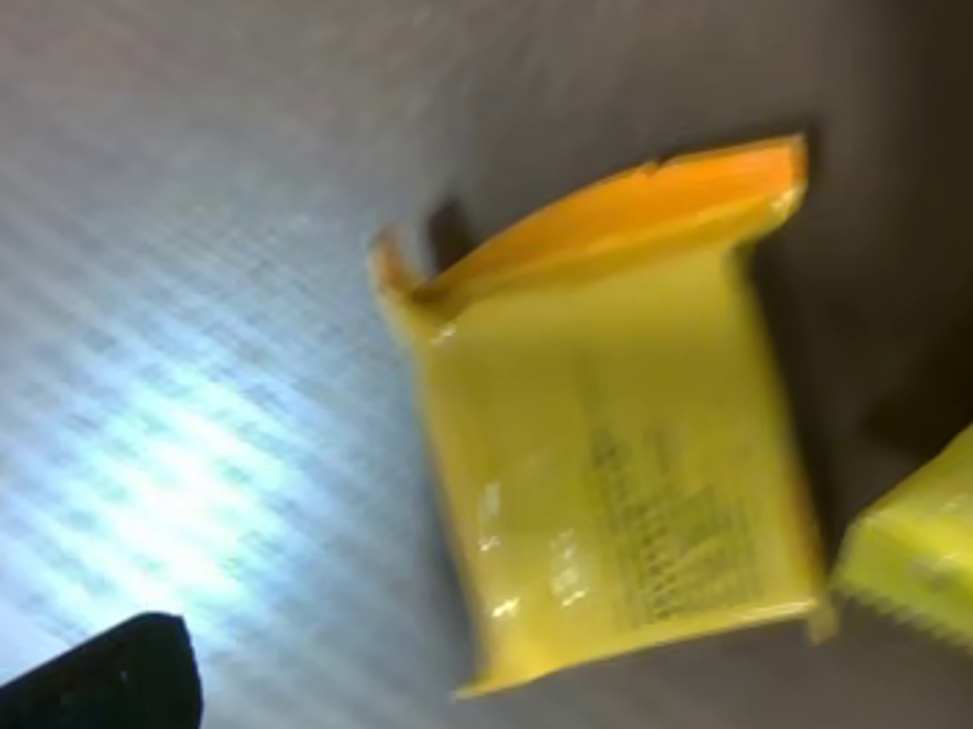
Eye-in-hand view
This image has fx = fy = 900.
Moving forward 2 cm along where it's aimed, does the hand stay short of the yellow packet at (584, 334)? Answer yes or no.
Yes.

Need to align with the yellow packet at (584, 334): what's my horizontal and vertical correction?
Left 0.1 cm, up 2.1 cm.

